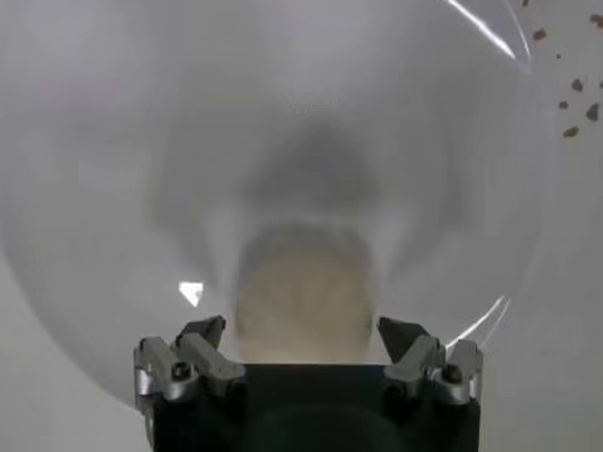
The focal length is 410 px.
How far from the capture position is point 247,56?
245mm

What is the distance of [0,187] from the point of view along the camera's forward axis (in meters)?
0.220

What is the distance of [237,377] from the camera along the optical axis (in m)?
0.145

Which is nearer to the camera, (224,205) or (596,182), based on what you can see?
(224,205)

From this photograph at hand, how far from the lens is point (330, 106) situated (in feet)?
0.828

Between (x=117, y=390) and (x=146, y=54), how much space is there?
0.201 m

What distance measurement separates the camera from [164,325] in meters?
0.250

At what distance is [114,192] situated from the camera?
24.2 cm

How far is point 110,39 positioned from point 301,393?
21.6cm

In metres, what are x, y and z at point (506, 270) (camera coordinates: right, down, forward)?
(0.128, 0.028, 0.260)

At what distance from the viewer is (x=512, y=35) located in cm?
25.8

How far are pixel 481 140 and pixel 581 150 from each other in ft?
0.247

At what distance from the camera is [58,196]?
232 mm

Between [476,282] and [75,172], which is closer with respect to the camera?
[75,172]

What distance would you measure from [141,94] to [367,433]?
0.216 m

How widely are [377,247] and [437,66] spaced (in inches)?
4.55

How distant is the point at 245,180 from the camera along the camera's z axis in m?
0.251

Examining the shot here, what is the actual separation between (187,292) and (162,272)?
0.020m

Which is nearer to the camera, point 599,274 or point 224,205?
point 224,205

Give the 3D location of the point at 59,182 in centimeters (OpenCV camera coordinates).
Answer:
(-14.2, -2.5, 23.2)

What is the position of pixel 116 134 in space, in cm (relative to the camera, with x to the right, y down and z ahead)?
(-11.1, -5.5, 24.0)
